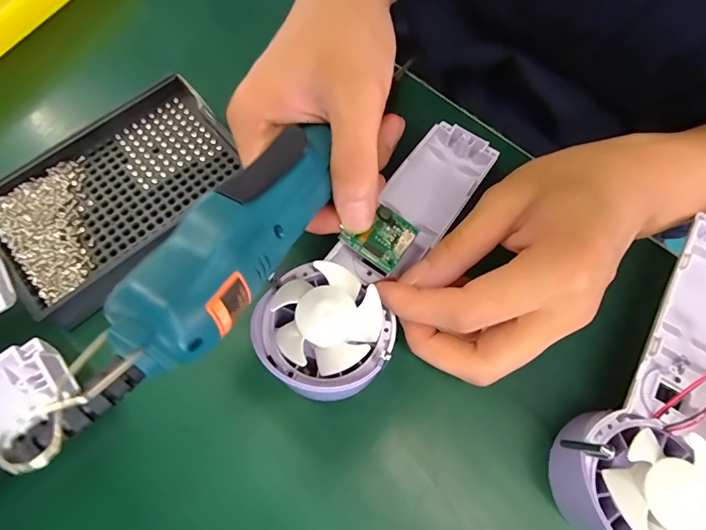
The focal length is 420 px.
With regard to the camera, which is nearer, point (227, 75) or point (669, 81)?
point (669, 81)

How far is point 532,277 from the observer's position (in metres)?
0.16

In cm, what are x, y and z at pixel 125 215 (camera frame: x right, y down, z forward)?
(-12.9, -2.8, 24.2)

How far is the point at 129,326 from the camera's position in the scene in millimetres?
128

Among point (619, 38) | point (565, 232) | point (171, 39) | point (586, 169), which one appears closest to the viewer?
point (565, 232)

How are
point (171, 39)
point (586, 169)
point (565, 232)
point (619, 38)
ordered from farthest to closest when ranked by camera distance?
1. point (171, 39)
2. point (619, 38)
3. point (586, 169)
4. point (565, 232)

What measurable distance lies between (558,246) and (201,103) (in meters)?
0.22

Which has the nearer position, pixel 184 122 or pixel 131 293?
pixel 131 293

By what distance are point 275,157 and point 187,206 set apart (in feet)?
0.34

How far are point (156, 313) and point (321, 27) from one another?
142mm

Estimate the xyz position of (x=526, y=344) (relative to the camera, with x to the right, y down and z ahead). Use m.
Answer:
(0.074, 0.034, 0.173)

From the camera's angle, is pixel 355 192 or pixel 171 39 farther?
pixel 171 39

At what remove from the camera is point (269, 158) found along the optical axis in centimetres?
16.6

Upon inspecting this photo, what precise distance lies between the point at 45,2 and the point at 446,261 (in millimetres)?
332

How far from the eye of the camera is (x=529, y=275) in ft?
0.52

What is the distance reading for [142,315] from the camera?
0.426ft

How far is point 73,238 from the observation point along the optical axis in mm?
236

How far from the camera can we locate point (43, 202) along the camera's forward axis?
0.797 ft

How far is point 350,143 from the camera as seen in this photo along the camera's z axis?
0.605ft

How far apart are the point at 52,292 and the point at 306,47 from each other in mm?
180

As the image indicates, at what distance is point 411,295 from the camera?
0.18 metres

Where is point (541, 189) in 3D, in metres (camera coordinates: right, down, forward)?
(0.085, -0.034, 0.183)

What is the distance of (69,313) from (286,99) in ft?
0.52
